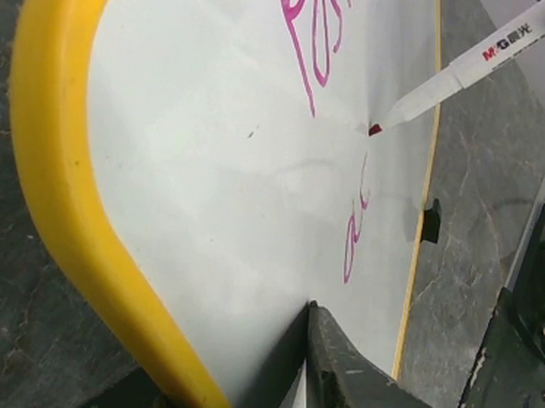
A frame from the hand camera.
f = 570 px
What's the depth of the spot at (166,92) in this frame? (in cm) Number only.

7.7

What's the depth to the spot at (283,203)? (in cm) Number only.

12.4

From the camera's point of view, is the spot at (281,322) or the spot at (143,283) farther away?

spot at (281,322)

